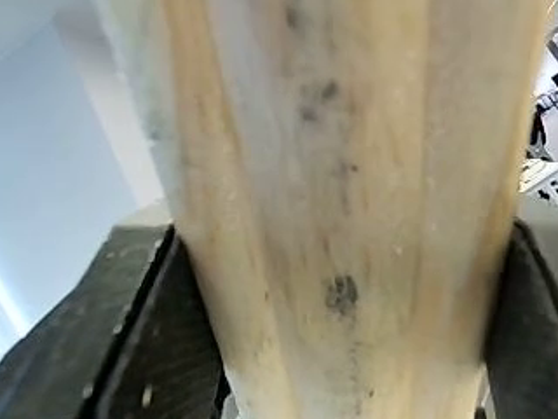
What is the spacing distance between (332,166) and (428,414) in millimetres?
53

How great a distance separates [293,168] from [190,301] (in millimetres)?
23

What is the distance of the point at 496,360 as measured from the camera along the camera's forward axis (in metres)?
0.070

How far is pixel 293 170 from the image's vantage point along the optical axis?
0.062 m

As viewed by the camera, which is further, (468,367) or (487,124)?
(468,367)

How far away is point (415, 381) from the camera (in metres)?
0.084

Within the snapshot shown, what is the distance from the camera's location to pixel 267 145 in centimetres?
6.1

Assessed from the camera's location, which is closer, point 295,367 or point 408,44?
point 408,44

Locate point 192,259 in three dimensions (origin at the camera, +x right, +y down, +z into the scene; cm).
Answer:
(-1.1, 0.6, 7.3)

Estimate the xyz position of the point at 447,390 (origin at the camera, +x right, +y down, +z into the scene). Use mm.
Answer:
(27, 29, 85)

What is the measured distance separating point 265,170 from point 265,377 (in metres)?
0.040

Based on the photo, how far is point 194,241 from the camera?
7.1cm

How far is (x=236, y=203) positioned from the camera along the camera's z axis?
66 millimetres

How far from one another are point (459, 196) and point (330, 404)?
46mm

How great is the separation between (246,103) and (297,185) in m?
0.011

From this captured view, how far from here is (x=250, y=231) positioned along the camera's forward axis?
0.069m

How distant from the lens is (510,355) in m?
0.065

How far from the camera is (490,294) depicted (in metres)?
0.071

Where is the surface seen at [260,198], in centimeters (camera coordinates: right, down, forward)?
(-0.2, -0.1, 6.5)

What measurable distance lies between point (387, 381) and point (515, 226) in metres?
0.034

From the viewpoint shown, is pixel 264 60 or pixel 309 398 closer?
pixel 264 60
